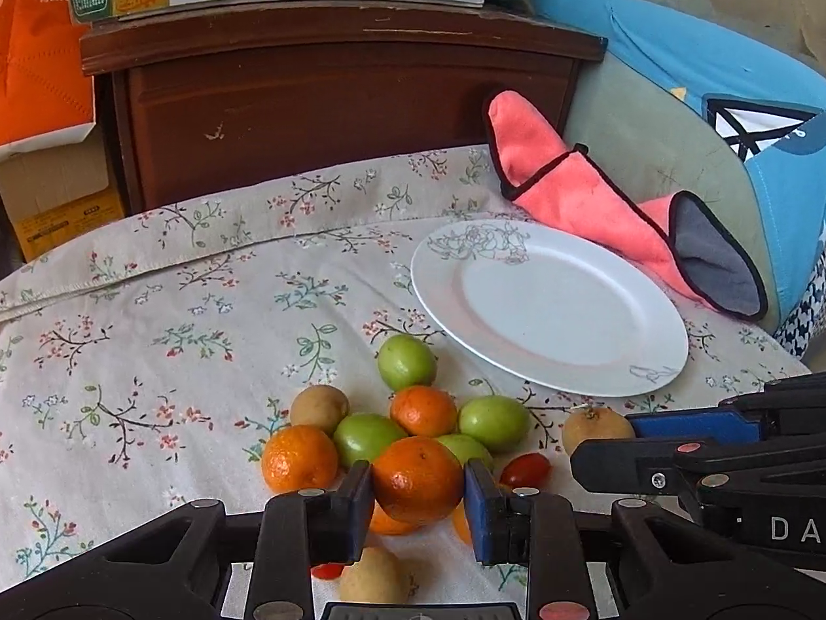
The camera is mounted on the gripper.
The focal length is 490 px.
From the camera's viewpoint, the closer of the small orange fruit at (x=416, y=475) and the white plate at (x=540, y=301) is the small orange fruit.
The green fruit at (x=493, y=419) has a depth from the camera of 22.7 cm.
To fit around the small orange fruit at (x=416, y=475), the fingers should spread 2.8 cm.
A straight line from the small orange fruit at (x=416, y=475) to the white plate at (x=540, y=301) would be 22.5 cm long.
